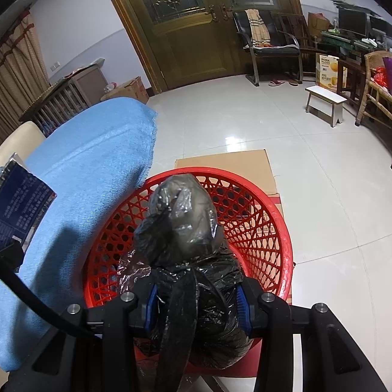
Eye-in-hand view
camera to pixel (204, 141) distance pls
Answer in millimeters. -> 1261
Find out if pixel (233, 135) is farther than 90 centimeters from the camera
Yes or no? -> yes
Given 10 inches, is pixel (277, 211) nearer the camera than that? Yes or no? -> yes
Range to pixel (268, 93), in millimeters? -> 1545
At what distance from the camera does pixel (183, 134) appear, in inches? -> 54.8
